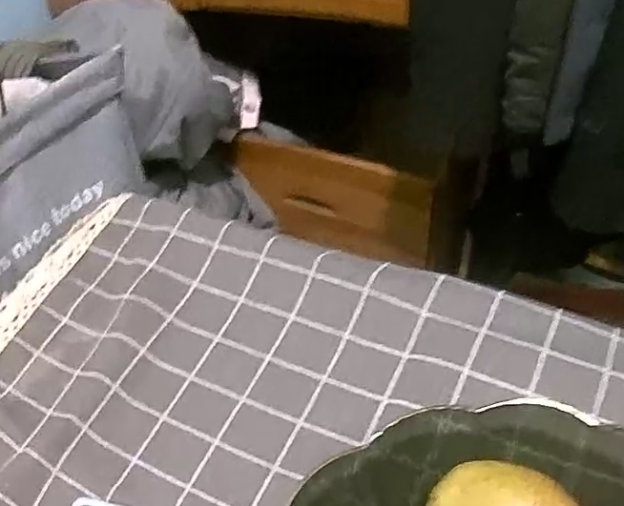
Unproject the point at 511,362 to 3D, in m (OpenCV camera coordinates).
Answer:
(0.121, 0.065, 0.335)

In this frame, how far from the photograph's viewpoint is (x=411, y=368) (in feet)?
1.14

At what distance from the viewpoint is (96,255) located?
17.52 inches

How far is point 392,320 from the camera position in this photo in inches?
14.63

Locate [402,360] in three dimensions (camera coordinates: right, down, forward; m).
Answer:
(0.055, 0.066, 0.353)

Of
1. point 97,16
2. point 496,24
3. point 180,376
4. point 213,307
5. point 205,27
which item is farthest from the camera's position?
point 205,27

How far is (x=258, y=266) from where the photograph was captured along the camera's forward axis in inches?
16.33

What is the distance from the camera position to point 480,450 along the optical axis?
0.27 metres

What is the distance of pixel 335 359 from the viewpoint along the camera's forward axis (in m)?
0.36

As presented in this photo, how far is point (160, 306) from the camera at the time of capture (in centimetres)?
40.6

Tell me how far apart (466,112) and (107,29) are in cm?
45.8

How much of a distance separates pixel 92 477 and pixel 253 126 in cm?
68.4

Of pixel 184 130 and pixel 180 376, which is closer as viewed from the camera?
pixel 180 376

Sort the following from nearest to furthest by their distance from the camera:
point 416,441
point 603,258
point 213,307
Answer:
point 416,441
point 213,307
point 603,258

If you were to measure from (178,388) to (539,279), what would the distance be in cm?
56.4

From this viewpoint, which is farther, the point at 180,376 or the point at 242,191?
the point at 242,191

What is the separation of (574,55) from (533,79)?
0.177 feet

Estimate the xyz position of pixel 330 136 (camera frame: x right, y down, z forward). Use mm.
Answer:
(22, -185, 923)

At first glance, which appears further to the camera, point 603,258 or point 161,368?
point 603,258

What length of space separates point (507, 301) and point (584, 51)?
27.7 cm

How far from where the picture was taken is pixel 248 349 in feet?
1.24

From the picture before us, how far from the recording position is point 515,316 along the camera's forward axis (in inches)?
14.16

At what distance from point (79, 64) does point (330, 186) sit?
1.471ft
